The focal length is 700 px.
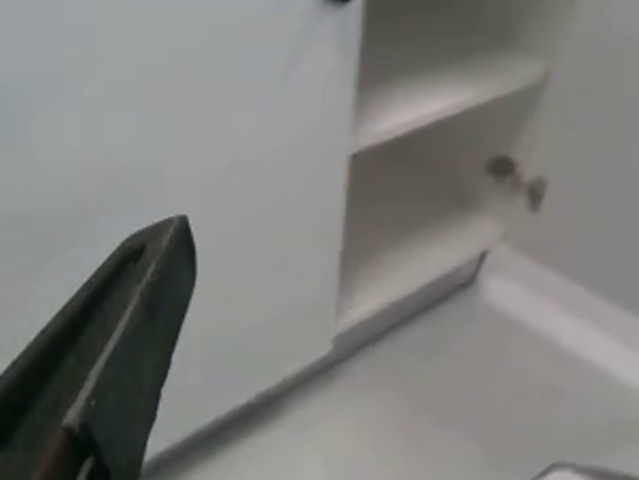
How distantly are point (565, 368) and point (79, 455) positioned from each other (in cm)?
103.5

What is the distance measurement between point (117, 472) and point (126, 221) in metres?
0.497

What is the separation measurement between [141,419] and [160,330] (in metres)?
0.016

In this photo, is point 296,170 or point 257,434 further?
point 257,434

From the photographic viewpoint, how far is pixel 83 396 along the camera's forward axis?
0.295 ft

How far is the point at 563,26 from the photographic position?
0.870 metres

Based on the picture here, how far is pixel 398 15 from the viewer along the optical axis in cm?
99.6

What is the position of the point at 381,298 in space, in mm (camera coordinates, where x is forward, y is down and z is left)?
(940, 79, -85)

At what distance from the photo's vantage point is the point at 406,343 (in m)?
1.033

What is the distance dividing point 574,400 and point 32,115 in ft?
2.678

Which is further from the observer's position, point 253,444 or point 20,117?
point 253,444

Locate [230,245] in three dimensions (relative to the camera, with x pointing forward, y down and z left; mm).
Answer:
(667, 5, 82)

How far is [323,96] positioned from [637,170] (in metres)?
0.482

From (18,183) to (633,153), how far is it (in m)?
0.723

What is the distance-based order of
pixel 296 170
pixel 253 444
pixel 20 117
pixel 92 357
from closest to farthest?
pixel 92 357 < pixel 20 117 < pixel 296 170 < pixel 253 444

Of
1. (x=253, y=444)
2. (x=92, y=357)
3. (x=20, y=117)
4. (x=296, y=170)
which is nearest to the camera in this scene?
(x=92, y=357)

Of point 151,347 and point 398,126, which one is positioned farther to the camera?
point 398,126

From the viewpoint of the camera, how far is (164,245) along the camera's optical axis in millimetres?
120

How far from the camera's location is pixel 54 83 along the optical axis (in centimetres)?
47.6

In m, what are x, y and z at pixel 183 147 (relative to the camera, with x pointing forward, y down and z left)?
(0.569, -0.073, 0.106)

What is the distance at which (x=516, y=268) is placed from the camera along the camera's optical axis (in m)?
1.112

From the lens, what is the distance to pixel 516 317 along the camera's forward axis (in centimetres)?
109.3

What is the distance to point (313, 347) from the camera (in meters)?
0.869
